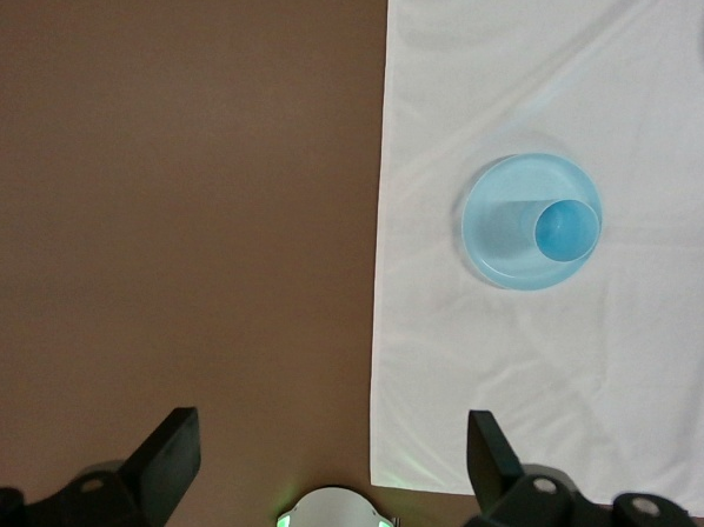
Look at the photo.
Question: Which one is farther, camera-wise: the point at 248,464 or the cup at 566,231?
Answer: The point at 248,464.

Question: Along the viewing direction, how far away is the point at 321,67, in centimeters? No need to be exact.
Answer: 58 cm.

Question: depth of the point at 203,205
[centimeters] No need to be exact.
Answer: 63 cm.

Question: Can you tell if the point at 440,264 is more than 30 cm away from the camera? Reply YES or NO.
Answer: YES.

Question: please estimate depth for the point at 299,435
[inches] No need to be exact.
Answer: 28 in.

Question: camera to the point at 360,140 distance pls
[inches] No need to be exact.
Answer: 24 in.

